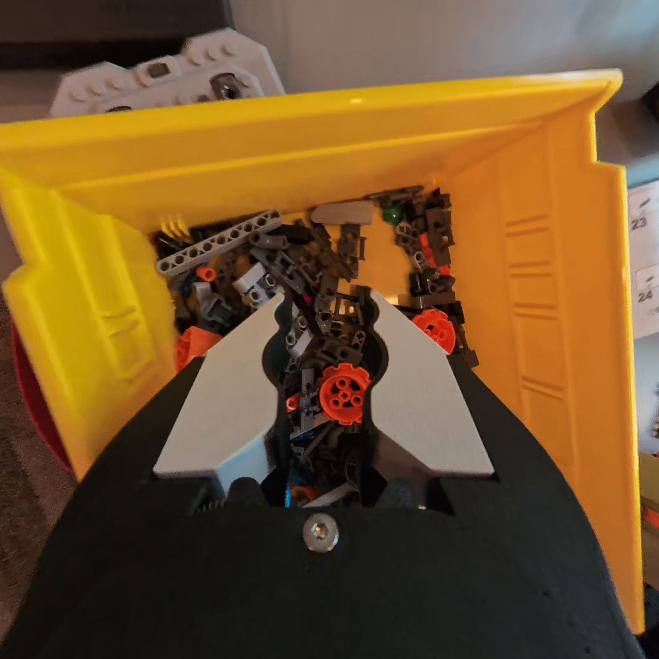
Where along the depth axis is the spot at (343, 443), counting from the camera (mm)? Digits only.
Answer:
210
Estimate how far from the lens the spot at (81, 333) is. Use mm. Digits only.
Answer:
93
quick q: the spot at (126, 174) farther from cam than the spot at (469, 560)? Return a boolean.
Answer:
True
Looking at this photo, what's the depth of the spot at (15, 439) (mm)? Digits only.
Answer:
787
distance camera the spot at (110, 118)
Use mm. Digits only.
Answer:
75
